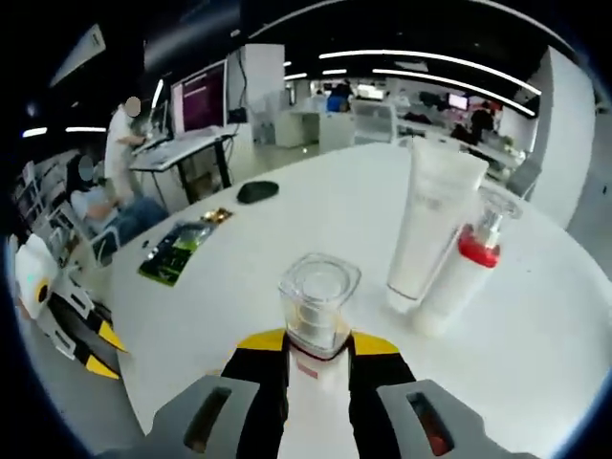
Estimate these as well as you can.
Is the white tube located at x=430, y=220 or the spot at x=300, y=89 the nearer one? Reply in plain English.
The white tube located at x=430, y=220 is nearer.

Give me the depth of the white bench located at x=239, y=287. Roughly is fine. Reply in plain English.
10 inches from the camera.

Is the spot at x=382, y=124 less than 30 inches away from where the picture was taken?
no

